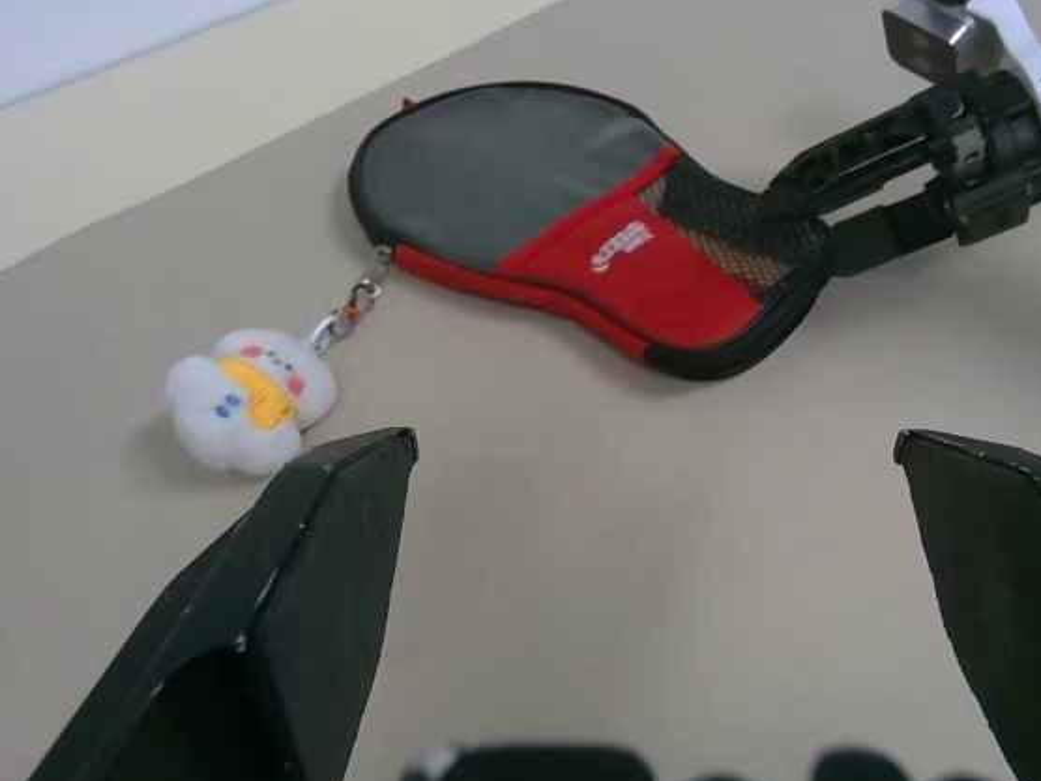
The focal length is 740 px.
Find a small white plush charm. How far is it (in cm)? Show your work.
Location: (244, 401)
Edge pixels: (182, 441), (324, 363)
Span in pixels = √((324 - 182)² + (441 - 363)²) = 162 px
Physical span ≈ 5.9 cm
Distance = focal length × physical span / span in pixels = 740 × 5.9 / 162 = 27.0 cm
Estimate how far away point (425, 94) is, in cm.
45.7
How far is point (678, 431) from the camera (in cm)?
29.5
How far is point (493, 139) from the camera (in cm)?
40.5
